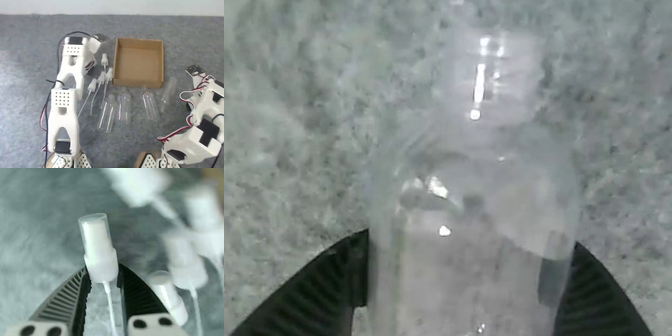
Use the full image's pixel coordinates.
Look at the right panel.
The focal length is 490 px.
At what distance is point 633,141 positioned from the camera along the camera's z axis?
0.423ft

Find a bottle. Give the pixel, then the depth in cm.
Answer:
[477, 180], 12.1 cm

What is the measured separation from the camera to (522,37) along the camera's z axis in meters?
0.12

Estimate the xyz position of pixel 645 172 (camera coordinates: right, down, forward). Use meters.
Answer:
(0.053, 0.001, 0.133)

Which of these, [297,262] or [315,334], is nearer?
[315,334]

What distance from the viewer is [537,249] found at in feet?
0.42

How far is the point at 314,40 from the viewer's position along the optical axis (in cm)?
11.5

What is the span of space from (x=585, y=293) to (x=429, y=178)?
4.5cm

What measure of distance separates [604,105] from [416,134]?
0.05 metres

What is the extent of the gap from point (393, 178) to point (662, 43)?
7.4cm

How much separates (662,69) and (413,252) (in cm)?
7.8

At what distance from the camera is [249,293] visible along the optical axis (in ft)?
0.46

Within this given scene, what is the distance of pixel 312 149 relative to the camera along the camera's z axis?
0.410ft

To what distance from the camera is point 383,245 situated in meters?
0.13

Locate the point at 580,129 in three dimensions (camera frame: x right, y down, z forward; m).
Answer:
(0.034, -0.010, 0.127)

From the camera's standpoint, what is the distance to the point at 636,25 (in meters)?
0.12
